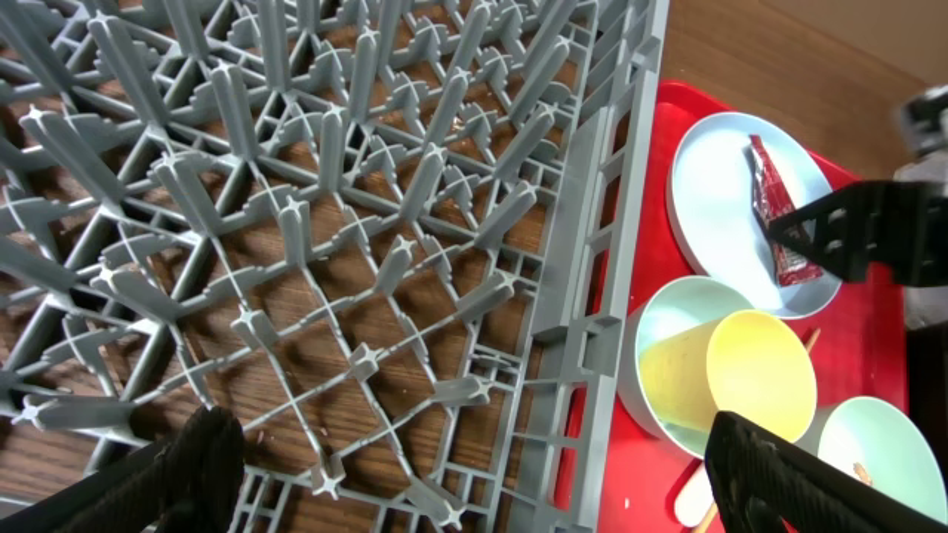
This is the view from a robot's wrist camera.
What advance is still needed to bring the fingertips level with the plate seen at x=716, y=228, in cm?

30 centimetres in the pointing direction.

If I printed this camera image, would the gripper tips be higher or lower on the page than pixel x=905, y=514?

In the camera image, the gripper tips appear higher than pixel x=905, y=514.

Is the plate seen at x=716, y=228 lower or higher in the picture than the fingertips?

The plate seen at x=716, y=228 is higher in the picture.

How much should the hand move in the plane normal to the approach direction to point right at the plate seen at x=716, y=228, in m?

Go 0.20 metres right and 0.07 metres down.

